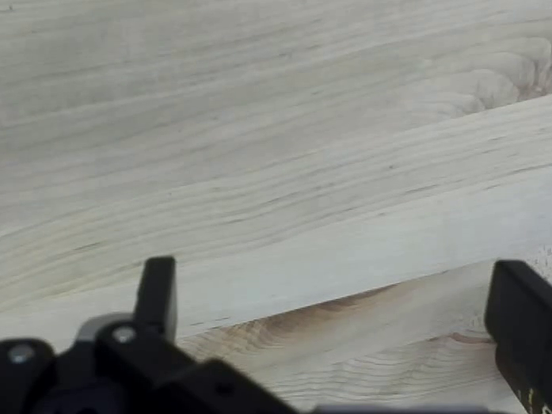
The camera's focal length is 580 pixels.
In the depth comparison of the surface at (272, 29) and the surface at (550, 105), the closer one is the surface at (272, 29).
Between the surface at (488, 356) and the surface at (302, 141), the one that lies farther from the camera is the surface at (488, 356).
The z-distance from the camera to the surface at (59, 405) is 10.7 centimetres.
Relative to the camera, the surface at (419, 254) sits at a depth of 32.2 centimetres.
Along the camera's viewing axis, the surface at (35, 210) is 26.8 centimetres out.
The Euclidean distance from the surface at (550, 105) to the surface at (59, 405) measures 28.0 centimetres.
